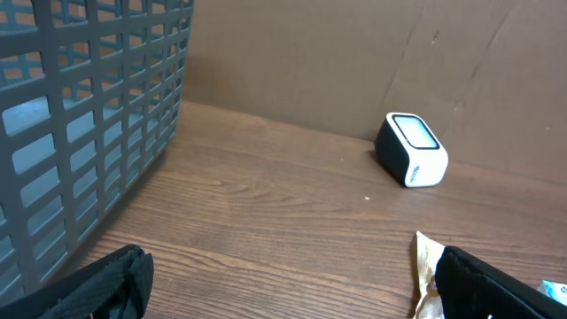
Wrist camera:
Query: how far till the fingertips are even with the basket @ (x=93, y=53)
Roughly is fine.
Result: 12 cm
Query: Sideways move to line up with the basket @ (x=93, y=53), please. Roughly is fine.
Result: 12 cm to the left
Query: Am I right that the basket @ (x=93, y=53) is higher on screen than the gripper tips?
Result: yes
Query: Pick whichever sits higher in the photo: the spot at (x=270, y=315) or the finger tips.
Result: the finger tips
